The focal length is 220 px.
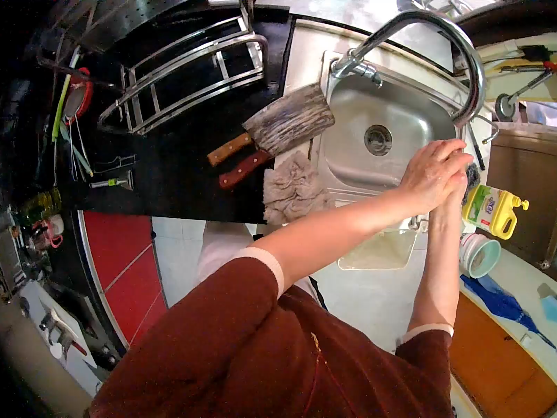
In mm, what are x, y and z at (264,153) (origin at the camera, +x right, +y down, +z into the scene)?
(-32, -122, 459)

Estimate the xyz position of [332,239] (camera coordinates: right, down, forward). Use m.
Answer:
(0.072, 0.040, 0.277)

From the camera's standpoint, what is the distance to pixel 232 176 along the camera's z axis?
45.9 centimetres

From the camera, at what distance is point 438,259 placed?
276mm

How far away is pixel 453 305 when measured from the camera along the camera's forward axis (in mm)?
253

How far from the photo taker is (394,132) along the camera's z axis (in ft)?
2.035

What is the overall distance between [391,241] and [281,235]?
628 millimetres

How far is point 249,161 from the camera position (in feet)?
1.506

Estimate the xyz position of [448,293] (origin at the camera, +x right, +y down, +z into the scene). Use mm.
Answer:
(286, 143, 257)

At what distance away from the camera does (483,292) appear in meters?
1.021

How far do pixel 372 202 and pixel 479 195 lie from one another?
1.785 ft

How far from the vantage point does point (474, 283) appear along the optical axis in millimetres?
1172

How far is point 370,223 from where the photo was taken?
287 millimetres

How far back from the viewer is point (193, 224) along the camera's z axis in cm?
132.0
